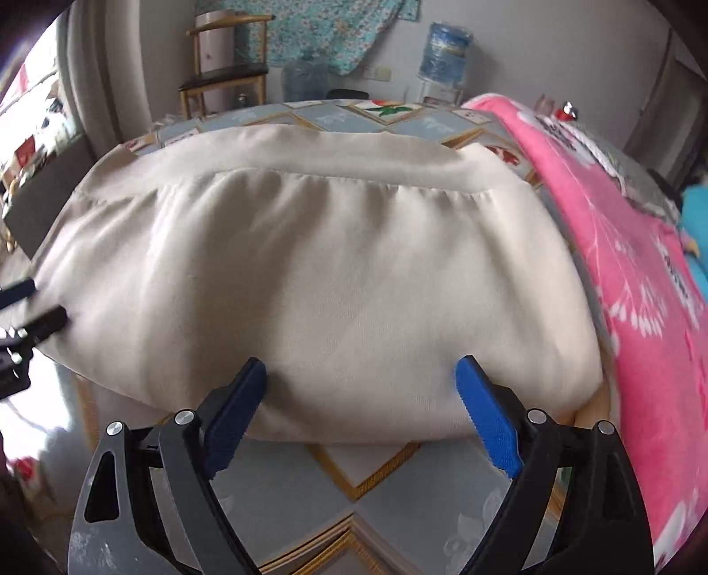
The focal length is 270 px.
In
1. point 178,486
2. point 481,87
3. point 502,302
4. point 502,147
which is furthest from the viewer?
point 481,87

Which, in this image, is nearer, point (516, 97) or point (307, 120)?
point (307, 120)

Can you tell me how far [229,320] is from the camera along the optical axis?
0.390ft

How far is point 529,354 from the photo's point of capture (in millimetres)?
123

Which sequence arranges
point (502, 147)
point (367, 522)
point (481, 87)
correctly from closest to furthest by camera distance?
point (367, 522), point (502, 147), point (481, 87)

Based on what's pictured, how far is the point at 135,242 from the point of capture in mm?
144

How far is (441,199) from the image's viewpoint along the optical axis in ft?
0.613

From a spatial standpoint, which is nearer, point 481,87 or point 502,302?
point 502,302

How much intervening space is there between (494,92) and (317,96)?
3.967 ft

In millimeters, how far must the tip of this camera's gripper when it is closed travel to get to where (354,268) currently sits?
55

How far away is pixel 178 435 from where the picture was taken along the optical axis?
0.057m

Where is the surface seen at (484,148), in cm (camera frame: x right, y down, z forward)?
(13.1, -15.1, 23.8)

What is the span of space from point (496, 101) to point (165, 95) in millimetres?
1660

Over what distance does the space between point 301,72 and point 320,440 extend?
1.733 meters

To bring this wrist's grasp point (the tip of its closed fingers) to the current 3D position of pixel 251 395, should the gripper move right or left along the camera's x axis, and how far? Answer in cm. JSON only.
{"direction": "left", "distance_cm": 4.3}

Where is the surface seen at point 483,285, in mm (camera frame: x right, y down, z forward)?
(72, -3, 149)

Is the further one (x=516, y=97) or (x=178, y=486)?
(x=516, y=97)

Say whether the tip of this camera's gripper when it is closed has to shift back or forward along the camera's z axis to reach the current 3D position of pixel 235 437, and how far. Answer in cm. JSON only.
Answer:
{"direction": "back", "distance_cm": 5.4}

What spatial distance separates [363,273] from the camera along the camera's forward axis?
0.154m

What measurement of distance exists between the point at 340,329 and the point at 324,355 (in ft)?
0.052

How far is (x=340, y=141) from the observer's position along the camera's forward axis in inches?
8.55

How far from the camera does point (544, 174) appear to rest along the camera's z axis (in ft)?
1.038

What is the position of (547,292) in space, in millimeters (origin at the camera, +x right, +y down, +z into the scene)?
(121, 1, 147)

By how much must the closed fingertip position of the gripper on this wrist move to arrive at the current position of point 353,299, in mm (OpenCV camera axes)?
(-5, -32, 15)

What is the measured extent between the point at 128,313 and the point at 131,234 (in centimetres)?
7.9

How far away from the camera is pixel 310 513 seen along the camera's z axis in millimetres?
101

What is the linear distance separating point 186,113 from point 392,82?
127.7 cm
